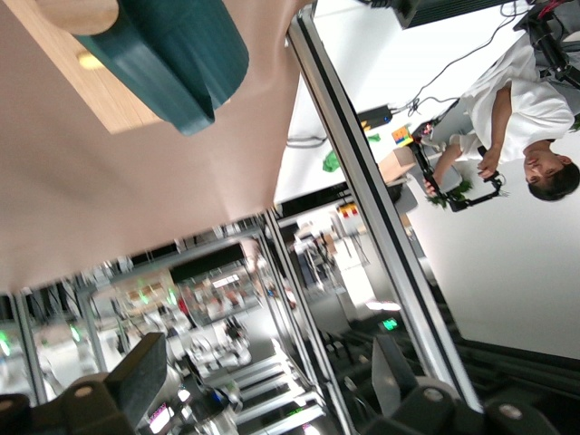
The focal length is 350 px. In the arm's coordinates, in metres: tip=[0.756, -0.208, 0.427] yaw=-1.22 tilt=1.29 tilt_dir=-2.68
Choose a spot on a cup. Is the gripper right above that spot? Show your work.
Cup: pixel (172, 54)
Where the gripper would land: (184, 126)
Error right in the image: about 0.009 m, after correcting for the viewing angle (in raw pixels, the point is left of the landing spot)
Error up in the image: about 0.017 m
Image right, in the arm's axes = (cos(yaw), sin(yaw)) = (cos(-1.22), sin(-1.22)) = (0.344, -0.939)
Image up, in the arm's axes = (-sin(yaw), cos(yaw)) = (0.939, 0.344)
Move = error right * image right + error up * image up = 0.009 * (0.344, -0.939) + 0.017 * (0.939, 0.344) = (0.019, -0.003) m
Target = tip + move = (0.756, -0.208) + (0.019, -0.003) = (0.775, -0.211) m
Distance to move = sqrt(0.019^2 + (-0.003)^2) = 0.019 m
Lined up (within 0.02 m)? 0.019 < 0.02, so yes
